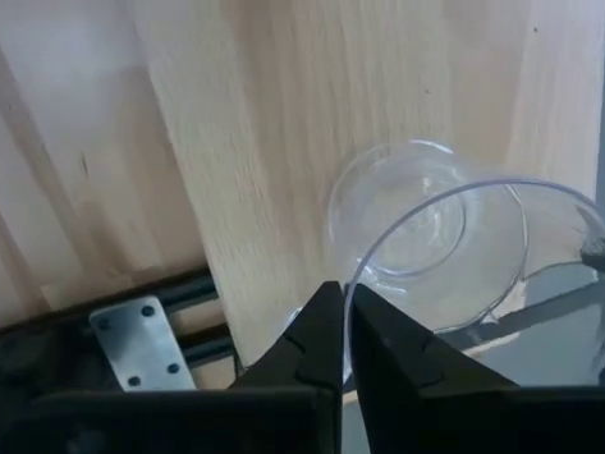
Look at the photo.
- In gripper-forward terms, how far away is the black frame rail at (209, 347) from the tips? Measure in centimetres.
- 18 centimetres in the pointing direction.
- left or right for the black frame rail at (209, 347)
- Left, no doubt.
